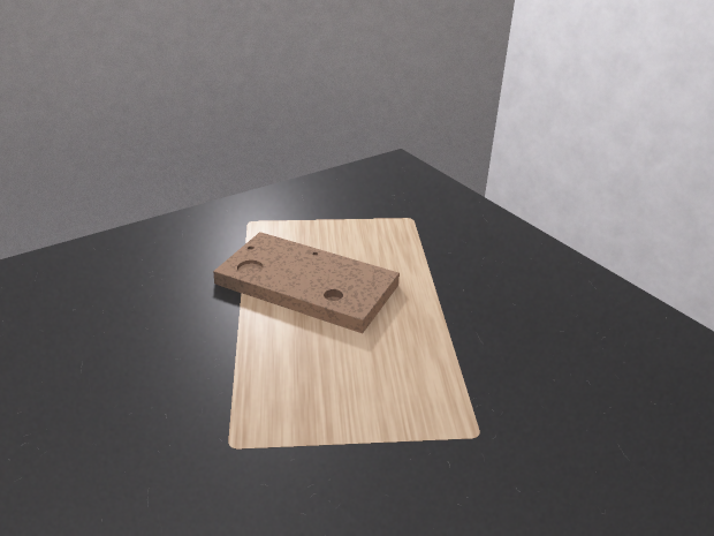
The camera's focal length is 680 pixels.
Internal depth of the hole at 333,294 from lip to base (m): 0.01
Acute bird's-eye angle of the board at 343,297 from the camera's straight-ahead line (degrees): 65
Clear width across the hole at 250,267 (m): 0.03
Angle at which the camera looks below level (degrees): 34
